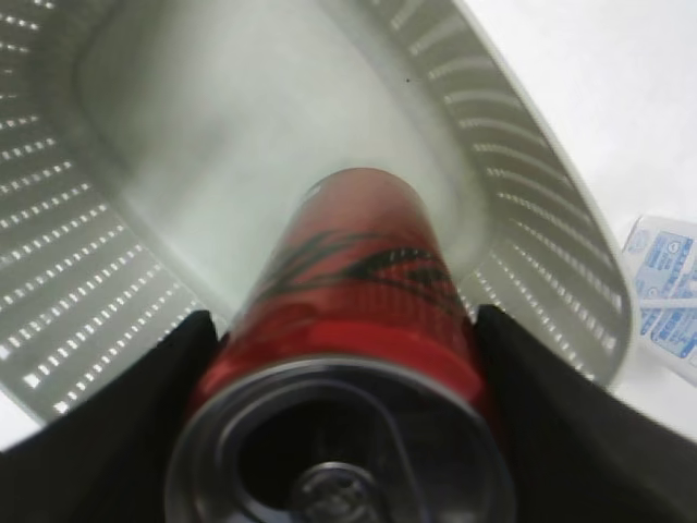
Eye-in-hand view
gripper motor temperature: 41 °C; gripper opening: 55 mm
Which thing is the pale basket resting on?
The basket is resting on a white surface.

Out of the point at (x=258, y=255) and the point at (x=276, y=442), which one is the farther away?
The point at (x=258, y=255).

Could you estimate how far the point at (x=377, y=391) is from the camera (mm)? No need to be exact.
Approximately 75 mm.

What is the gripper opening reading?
The gripper opening reads 55 mm.

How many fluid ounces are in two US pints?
32 fluid ounces

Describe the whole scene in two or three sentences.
A gripper with dark fingers holds a shiny red can with dark markings over a pale plastic basket with slotted sides. The basket sits on a white surface. A clear item with blue printing lies on the right.

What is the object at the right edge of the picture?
A clear item with blue printing

